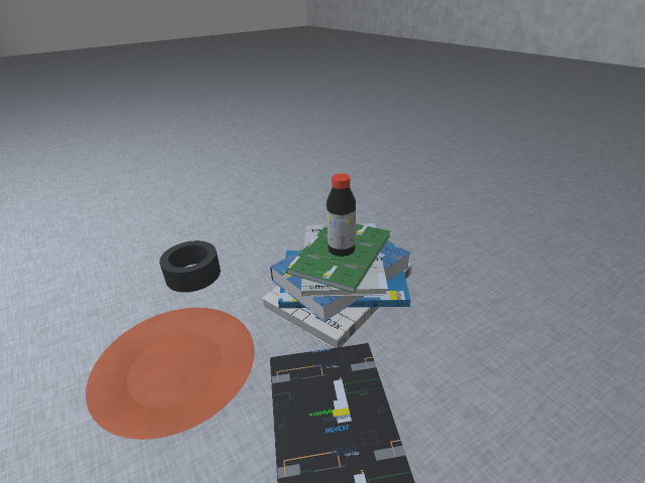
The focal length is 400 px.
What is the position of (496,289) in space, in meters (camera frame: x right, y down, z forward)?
(0.325, 0.089, 0.750)

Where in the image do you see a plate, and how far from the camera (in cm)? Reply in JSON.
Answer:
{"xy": [169, 373], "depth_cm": 60.9}

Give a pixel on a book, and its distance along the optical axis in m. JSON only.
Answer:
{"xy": [340, 267], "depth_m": 0.664}

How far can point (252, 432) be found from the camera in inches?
20.86

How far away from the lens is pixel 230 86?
2278 mm

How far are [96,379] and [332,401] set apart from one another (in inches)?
13.78

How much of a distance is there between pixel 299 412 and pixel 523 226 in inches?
26.89

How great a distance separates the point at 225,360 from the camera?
624 mm

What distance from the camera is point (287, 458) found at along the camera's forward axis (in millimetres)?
485

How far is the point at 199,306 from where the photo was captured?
0.739 meters

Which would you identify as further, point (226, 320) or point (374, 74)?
point (374, 74)

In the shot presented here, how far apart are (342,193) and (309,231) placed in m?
0.168

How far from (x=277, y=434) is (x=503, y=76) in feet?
7.632

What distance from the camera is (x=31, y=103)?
210.2 cm

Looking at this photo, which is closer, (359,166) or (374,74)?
(359,166)

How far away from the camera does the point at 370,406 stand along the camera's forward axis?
1.773 ft

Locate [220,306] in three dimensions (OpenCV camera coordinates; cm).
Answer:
(-18.8, 11.9, 73.7)

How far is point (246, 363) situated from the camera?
0.607 m

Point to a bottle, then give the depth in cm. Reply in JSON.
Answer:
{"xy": [341, 216], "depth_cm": 64.6}

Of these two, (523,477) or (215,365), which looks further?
(215,365)
